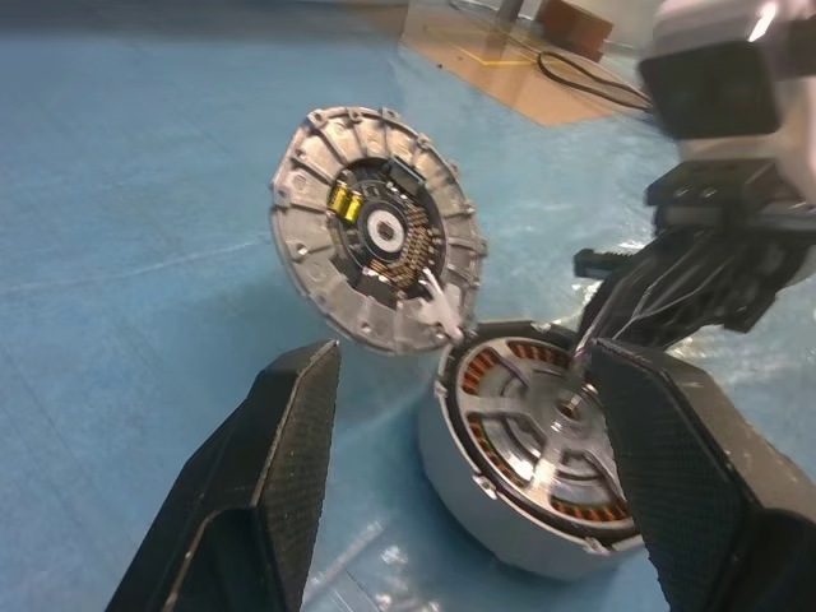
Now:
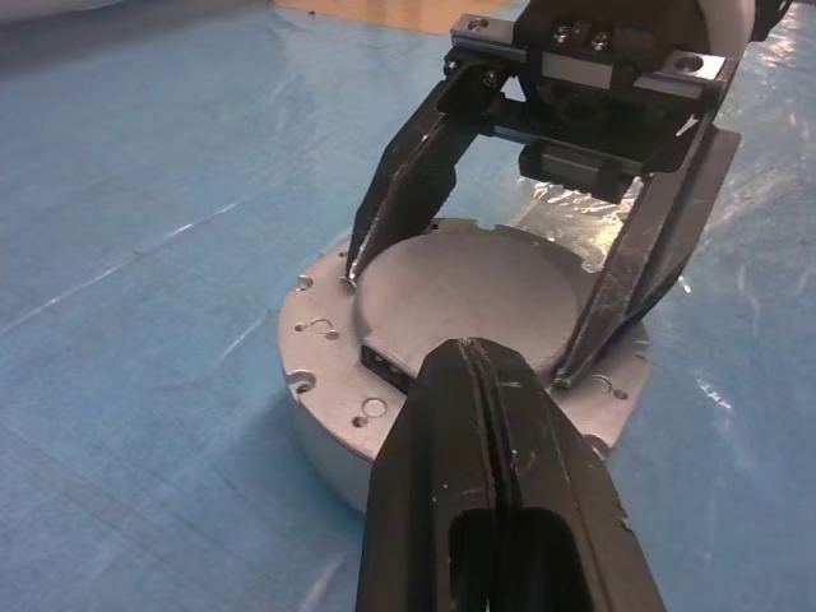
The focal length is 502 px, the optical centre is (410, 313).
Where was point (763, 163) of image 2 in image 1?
[776, 342]
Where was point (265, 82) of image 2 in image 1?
hidden
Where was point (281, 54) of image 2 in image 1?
[397, 93]
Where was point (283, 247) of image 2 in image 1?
hidden
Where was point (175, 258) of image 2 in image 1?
hidden
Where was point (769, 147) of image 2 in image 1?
[786, 329]
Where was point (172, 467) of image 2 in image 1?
hidden
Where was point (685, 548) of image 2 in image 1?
hidden
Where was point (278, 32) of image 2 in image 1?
[399, 70]
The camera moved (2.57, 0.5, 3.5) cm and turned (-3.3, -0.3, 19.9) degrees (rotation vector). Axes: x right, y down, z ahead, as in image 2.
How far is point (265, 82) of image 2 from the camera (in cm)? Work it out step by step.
Match in image 1: hidden, so can't triangulate
Depth ≈ 37.3 cm
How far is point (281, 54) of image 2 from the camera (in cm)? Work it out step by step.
Match in image 1: (397, 93)
Lens distortion: small
Without the rotation = (397, 93) rotated by (3.3, 0.3, -19.9) degrees = (318, 76)
Disparity in x = 318 − 281 = 37 px
Pixels from centre = 318 − 410 = -92 px
Depth = (focal length × move right − pixels from centre × move ahead) ÷ disparity = (502 × 2.57 − (-92) × 3.5) ÷ 37 = (1290.14 − (-322)) ÷ 37 = 1612.14 ÷ 37 = 43.6 cm
